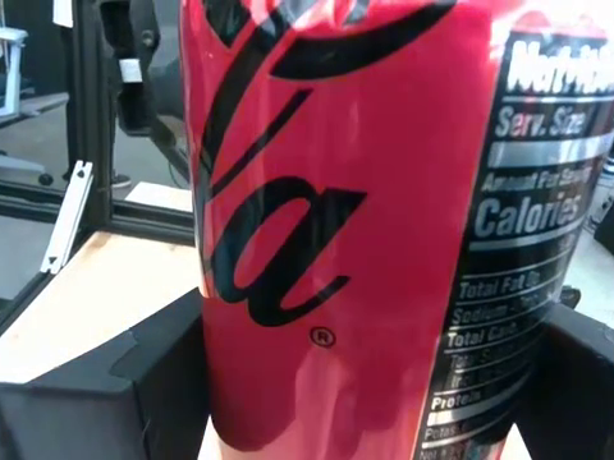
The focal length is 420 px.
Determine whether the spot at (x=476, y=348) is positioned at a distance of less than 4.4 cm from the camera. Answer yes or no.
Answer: no
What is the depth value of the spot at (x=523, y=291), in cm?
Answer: 6 cm
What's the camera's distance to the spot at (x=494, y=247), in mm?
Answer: 59 mm
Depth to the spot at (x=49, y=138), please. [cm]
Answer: 260 cm
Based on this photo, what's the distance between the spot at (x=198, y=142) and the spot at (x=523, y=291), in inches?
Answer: 2 in
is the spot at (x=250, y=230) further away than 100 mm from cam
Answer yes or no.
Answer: no
